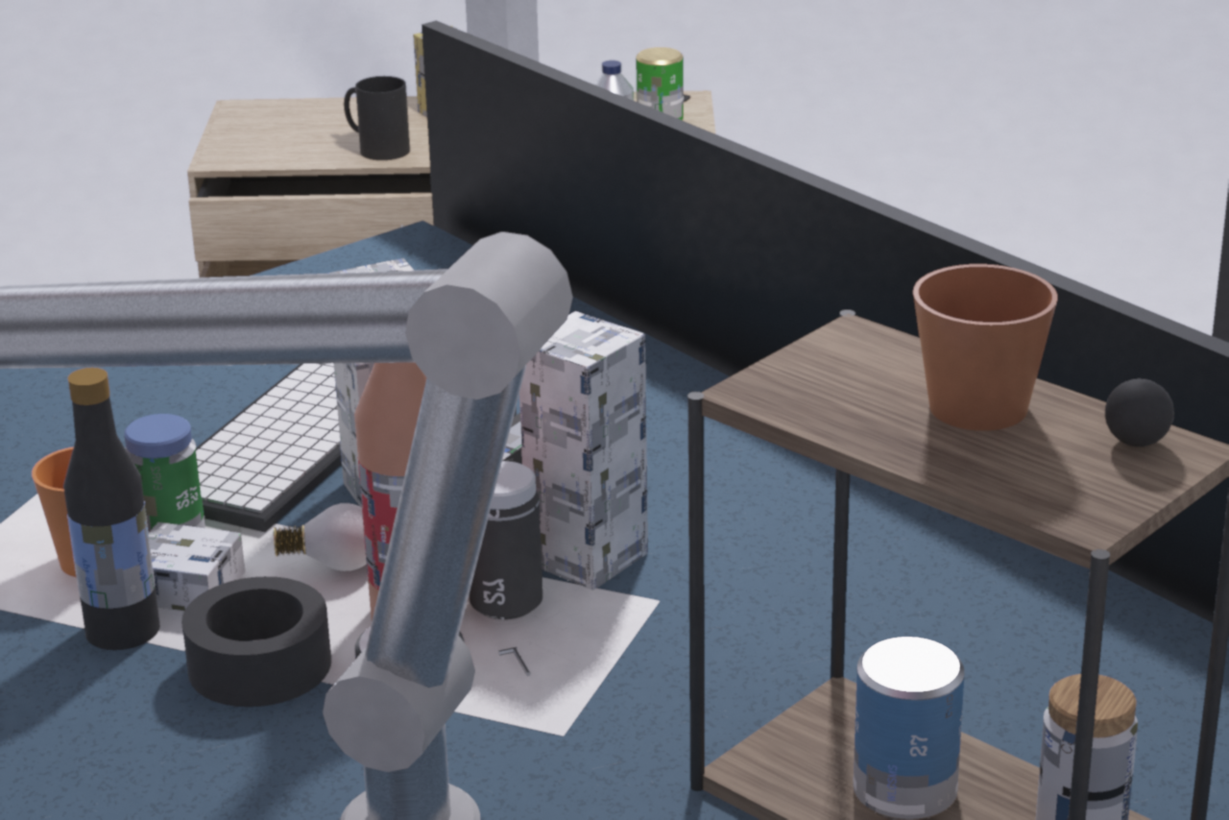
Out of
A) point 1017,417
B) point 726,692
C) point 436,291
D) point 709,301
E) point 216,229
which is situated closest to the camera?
point 436,291

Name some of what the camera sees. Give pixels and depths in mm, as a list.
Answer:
- cup (982, 355): 1487 mm
- box (588, 448): 1899 mm

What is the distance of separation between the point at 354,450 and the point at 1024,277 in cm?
73.2

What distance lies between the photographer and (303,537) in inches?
77.78

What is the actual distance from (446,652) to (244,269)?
2320 millimetres

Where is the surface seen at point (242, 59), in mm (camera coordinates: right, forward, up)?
(-899, 5725, 848)

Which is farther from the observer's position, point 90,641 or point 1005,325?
point 90,641

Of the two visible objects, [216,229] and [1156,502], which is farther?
[216,229]

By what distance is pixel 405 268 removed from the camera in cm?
203.8

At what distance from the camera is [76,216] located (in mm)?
4883

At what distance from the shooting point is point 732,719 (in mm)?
1796

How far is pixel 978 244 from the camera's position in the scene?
2.03 metres

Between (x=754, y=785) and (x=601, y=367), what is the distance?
36.9cm

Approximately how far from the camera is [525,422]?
6.345ft

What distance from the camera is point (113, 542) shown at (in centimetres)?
185.1

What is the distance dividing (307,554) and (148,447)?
0.16 m

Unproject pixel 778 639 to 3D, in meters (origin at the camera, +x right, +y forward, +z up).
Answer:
(0.131, 1.893, -0.183)

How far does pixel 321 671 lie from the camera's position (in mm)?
1848
